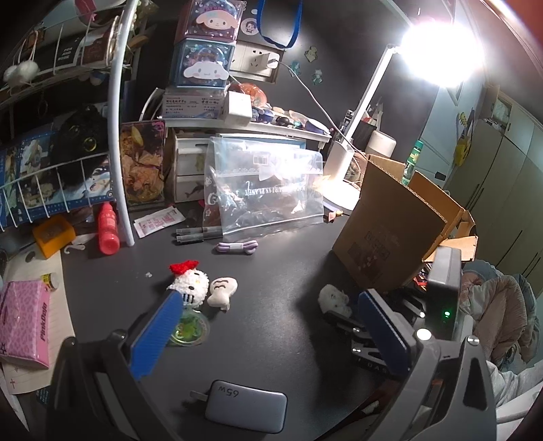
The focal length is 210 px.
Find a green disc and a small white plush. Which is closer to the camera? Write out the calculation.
Green disc: at (187, 331), depth ≈ 18.2 cm
Small white plush: at (222, 288), depth ≈ 22.8 cm
Comparison: 18.2 < 22.8
Answer: green disc
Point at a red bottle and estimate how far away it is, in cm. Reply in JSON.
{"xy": [108, 229], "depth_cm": 22.9}
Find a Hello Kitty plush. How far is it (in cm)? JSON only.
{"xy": [188, 287], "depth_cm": 20.7}
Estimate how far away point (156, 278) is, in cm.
23.5
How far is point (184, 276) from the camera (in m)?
0.218
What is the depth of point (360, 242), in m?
0.301
